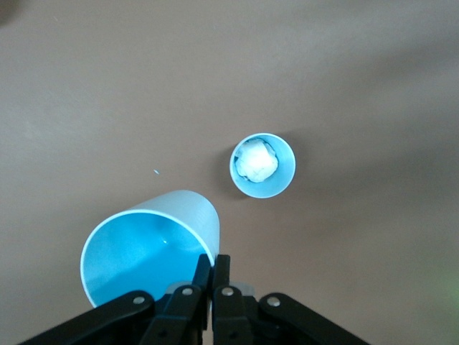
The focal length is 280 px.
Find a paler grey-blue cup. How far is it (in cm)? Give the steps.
Pixel: (285, 167)
Endpoints: (230, 162), (294, 168)
Span in pixels = sqrt((294 - 230)**2 + (168 - 162)**2) = 64 px
Actual span ~ 8.5 cm
Distance from the camera = focal length * actual span / span in pixels = 280 * 8.5 / 64 = 37.2 cm
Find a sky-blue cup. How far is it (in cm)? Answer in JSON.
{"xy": [147, 251], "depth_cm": 20.5}
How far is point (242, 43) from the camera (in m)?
0.372
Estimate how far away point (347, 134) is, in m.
0.403
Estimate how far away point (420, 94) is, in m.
0.398
